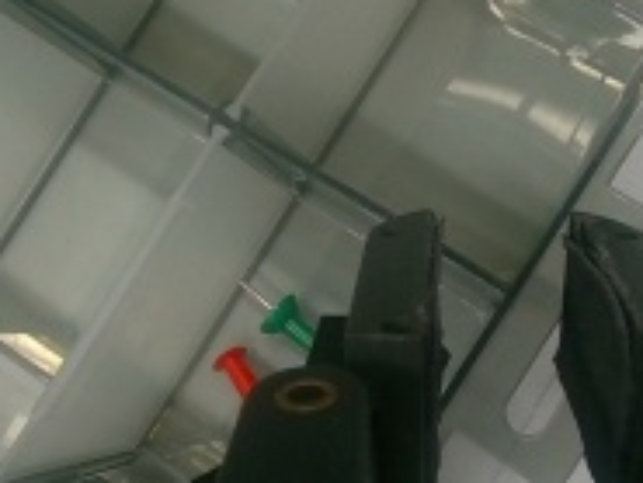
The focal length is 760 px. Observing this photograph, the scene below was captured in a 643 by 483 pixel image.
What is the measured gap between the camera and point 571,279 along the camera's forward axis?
0.288 ft

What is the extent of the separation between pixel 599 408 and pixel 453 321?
0.063 metres

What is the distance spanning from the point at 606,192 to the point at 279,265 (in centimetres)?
7.6

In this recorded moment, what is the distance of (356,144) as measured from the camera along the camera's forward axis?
14.9 cm

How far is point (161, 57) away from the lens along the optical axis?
16.2 centimetres

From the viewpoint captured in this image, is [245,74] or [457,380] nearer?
[457,380]

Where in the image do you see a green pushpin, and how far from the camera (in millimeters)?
(283, 317), 140 millimeters

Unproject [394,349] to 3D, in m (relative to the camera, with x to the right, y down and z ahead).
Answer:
(0.007, 0.010, 0.072)

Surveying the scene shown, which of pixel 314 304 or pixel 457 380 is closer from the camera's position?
pixel 457 380

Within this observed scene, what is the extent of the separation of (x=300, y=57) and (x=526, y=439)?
6.6cm

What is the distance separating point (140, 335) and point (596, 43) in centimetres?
9.8

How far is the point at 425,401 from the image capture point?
0.074 metres

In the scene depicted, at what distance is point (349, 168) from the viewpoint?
14.9cm

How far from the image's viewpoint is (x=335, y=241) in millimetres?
148

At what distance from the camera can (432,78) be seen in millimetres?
147

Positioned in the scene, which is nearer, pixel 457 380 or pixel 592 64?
pixel 457 380

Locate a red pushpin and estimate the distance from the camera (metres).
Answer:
(238, 366), 0.147 metres

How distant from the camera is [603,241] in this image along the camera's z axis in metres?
0.083

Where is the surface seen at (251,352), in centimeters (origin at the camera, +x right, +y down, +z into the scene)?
(-1.3, 2.2, 14.9)
